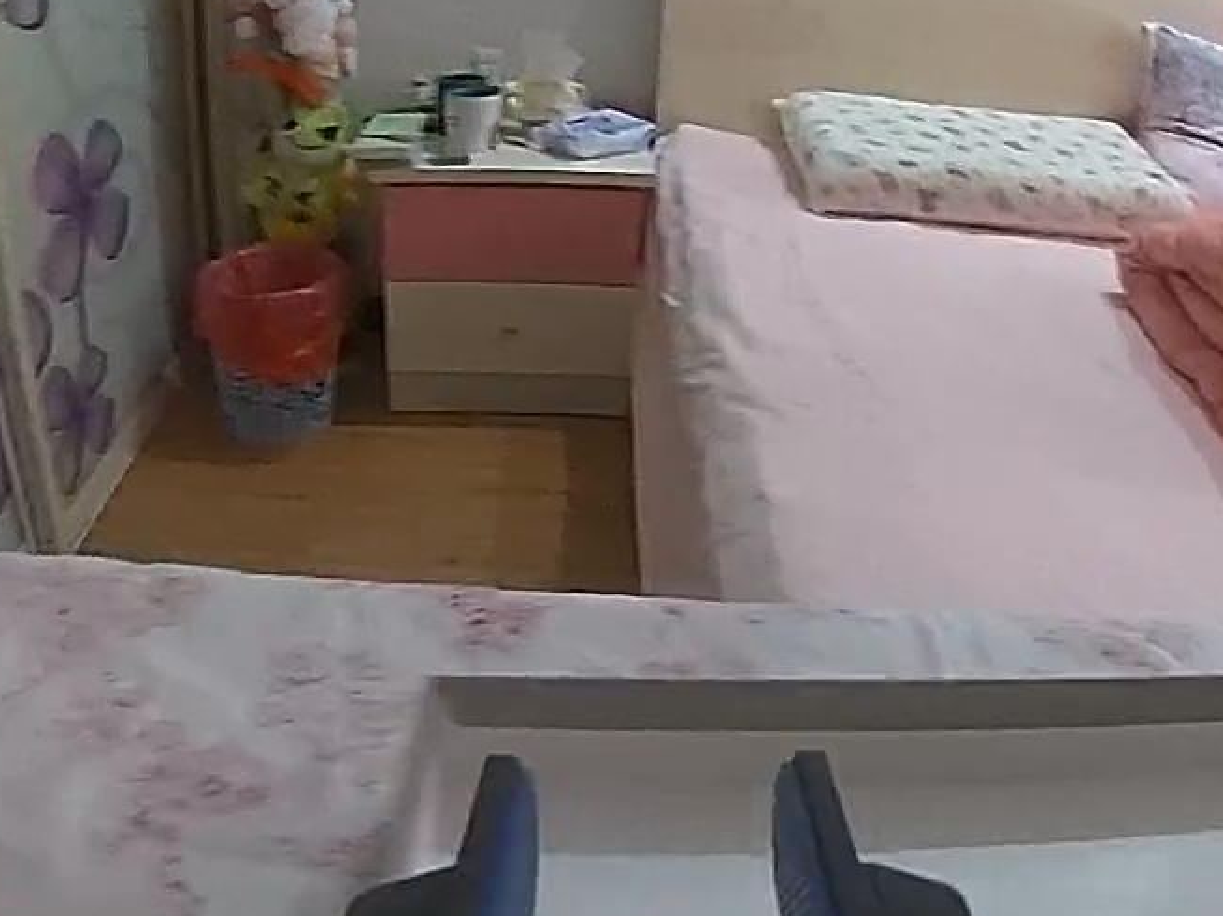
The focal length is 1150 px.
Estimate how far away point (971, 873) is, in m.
0.257
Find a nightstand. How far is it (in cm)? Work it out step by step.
Pixel: (509, 257)
Opposite edges: (509, 411), (512, 144)
Span in the image = √((512 - 509)² + (411 - 144)²) = 267 px
True span ≈ 45.6 cm
Distance from the camera = focal length × true span / span in the image = 1150 × 45.6 / 267 = 196.4 cm
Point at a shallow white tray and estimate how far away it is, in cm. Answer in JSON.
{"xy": [1152, 847], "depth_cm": 26.4}
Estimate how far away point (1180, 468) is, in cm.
110.0
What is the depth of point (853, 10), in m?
1.903
